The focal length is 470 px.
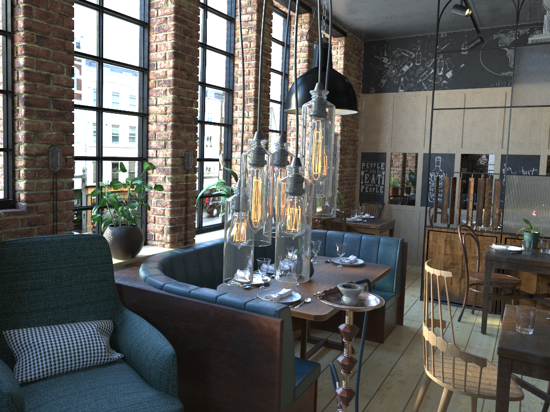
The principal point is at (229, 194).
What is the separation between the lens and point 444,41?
6556 mm

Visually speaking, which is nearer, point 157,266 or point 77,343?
point 77,343

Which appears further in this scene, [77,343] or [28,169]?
[28,169]

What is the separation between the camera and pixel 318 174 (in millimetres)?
1093

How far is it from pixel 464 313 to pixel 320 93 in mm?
4550

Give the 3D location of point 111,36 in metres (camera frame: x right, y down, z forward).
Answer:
(-0.84, -1.11, 3.35)

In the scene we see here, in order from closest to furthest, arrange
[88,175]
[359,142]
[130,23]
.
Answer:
1. [88,175]
2. [130,23]
3. [359,142]

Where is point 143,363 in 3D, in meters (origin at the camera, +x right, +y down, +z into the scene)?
(-0.40, 0.78, 2.18)

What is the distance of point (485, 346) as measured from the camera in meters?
3.95

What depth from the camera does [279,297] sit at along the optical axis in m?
2.89

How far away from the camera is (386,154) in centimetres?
705

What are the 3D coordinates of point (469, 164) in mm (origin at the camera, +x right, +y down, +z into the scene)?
(3263, -402, 6462)

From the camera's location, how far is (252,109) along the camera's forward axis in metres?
4.54

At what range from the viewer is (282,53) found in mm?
5581

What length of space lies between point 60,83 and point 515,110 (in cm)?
582

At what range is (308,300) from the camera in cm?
290

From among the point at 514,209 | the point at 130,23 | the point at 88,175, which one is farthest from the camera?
the point at 514,209

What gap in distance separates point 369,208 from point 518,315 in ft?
16.5

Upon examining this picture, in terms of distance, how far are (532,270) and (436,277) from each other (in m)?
1.18

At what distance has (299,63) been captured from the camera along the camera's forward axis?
5.57 metres

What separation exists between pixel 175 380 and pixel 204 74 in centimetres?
290

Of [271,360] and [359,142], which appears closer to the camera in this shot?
[271,360]

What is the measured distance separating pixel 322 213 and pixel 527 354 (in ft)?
4.86
